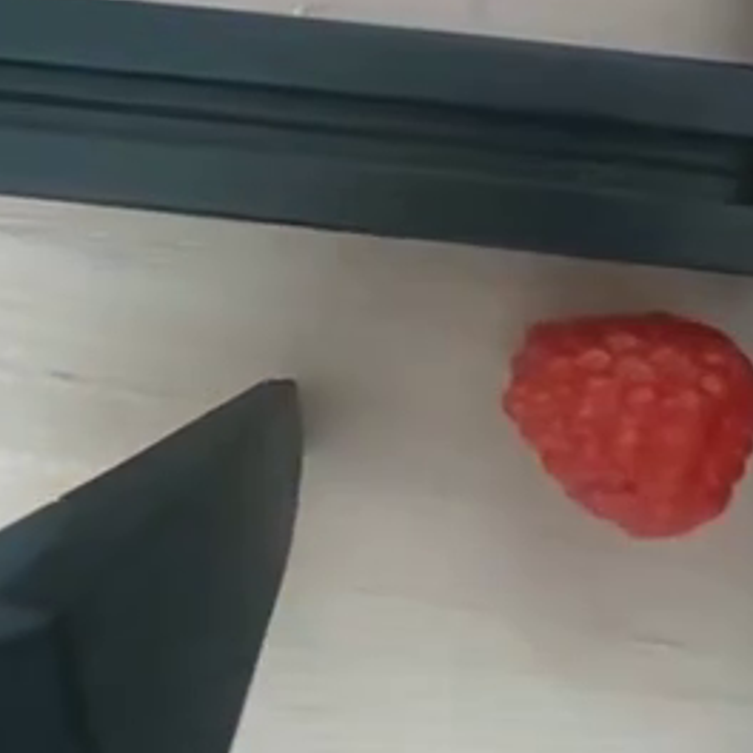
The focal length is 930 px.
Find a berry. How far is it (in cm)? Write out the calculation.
Position in the image: (637, 420)
Endpoints: (517, 354), (746, 468)
Size in pixels = √((746 - 517)² + (468 - 354)²) = 256 px
Actual size ≈ 2.9 cm
Depth = focal length × actual size / size in pixels = 930 × 2.9 / 256 = 10.5 cm
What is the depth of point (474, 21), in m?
0.105
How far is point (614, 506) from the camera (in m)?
0.105
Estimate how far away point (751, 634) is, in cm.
11.7
